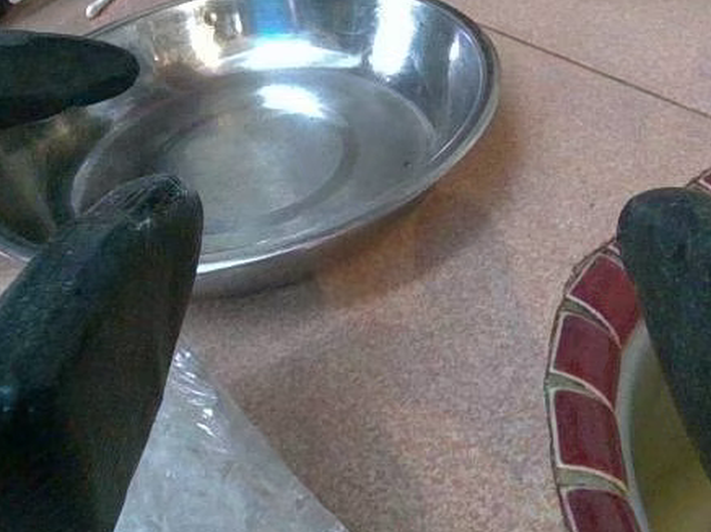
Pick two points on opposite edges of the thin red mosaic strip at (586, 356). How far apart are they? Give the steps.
Real size ≈ 1.5 cm
Opposite edges: (556, 349), (619, 365)
Apparent size = √((619 - 556)² + (365 - 349)²) = 65 px
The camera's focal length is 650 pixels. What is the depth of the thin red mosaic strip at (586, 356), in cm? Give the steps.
Distance = focal length · real size / apparent size = 650 · 1.5 / 65 = 15.0 cm
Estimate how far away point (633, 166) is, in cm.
19.3
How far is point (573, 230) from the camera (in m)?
0.176
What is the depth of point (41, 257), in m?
0.071
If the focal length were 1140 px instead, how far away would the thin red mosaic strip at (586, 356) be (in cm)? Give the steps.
Distance = focal length · real size / apparent size = 1140 · 1.5 / 65 = 26.3 cm
